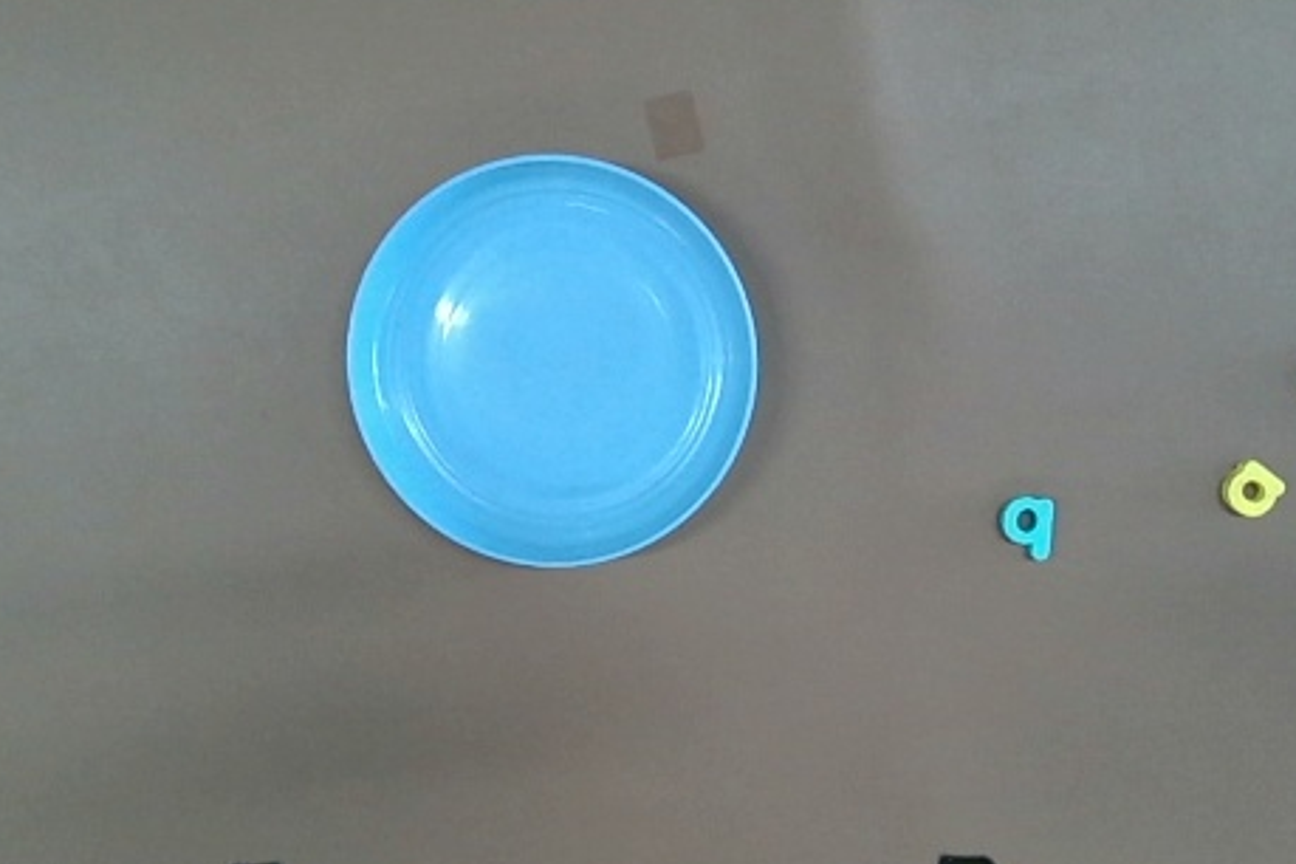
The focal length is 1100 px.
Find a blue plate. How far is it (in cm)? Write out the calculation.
Position in the image: (549, 348)
Opposite edges: (552, 156), (552, 566)
Apparent size = 566 - 156 = 410 px
Real size ≈ 19.8 cm
Distance from the camera = focal length * real size / apparent size = 1100 * 19.8 / 410 = 53.1 cm
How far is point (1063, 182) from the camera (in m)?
0.529
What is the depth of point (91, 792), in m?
0.589
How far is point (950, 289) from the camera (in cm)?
53.8
